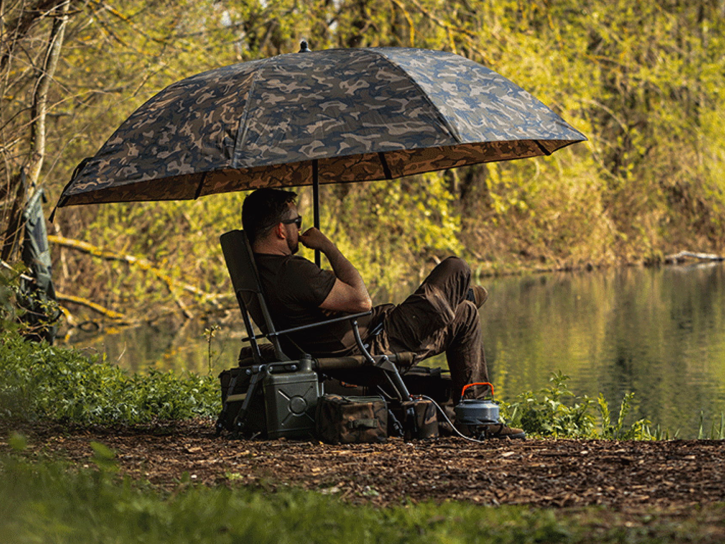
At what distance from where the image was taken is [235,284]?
392 inches

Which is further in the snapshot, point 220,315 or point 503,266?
point 503,266

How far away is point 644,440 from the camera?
10585mm

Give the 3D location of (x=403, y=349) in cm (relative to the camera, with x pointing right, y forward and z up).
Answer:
(21, 1009, -40)

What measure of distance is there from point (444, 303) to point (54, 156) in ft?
47.0

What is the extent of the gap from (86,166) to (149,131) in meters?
0.35

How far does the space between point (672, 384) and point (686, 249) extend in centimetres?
3039

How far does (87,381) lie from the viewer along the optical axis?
40.1 ft

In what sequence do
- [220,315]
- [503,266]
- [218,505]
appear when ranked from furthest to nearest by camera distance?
1. [503,266]
2. [220,315]
3. [218,505]

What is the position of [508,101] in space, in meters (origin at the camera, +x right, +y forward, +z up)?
(0.69, 9.19, 0.81)

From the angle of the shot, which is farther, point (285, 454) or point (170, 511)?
point (285, 454)

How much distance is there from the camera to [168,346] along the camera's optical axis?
78.6ft

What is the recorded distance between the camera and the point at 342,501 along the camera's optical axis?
21.6 ft

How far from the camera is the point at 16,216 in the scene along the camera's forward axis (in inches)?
655

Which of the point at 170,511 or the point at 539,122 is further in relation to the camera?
the point at 539,122

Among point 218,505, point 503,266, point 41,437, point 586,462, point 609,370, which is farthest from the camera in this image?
point 503,266

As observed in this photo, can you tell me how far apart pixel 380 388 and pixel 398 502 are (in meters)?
3.33

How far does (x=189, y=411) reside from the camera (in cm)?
1226

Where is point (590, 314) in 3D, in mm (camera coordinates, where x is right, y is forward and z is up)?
(3255, 27669, -601)

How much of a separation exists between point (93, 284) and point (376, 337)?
60.1ft

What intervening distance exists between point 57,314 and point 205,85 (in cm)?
508

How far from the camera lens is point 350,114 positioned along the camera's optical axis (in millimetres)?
8523

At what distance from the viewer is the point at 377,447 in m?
8.91
